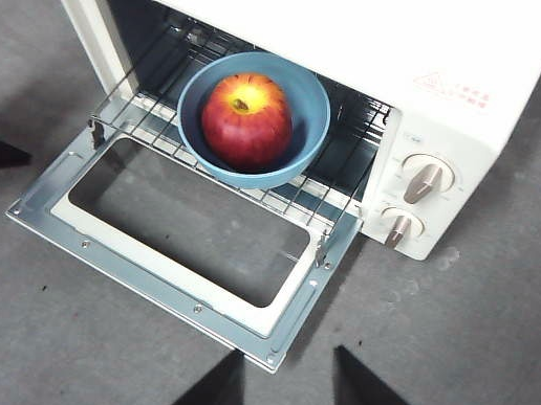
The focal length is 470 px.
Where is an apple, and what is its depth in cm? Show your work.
Pixel: (247, 120)
Edge pixels: (202, 131), (289, 113)
Apparent size = √((289 - 202)² + (131 - 113)²) = 89 px
True size ≈ 7.1 cm
Depth = focal length · true size / apparent size = 470 · 7.1 / 89 = 37.5 cm
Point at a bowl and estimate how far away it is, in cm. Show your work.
Pixel: (305, 147)
Edge pixels: (183, 88), (319, 150)
Apparent size = √((319 - 183)² + (150 - 88)²) = 149 px
True size ≈ 11.5 cm
Depth = focal length · true size / apparent size = 470 · 11.5 / 149 = 36.3 cm
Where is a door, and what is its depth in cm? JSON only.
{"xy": [289, 304], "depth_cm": 40.9}
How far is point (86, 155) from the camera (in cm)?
49.9
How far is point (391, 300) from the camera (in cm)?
45.2
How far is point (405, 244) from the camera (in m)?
0.424
